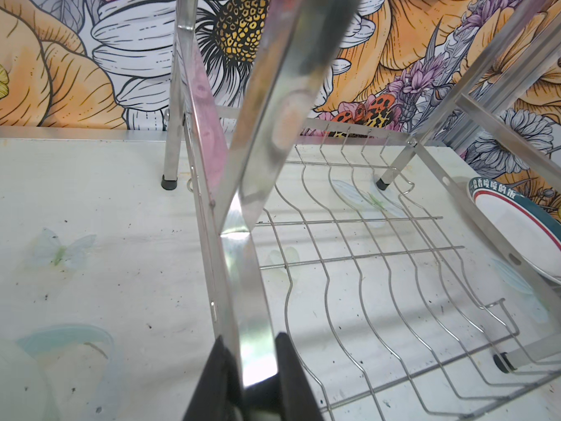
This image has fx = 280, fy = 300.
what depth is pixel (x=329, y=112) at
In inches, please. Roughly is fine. 18in
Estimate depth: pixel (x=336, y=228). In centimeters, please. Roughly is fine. 34cm
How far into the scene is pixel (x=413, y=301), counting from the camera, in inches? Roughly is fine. 13in
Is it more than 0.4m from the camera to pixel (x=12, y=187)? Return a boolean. false
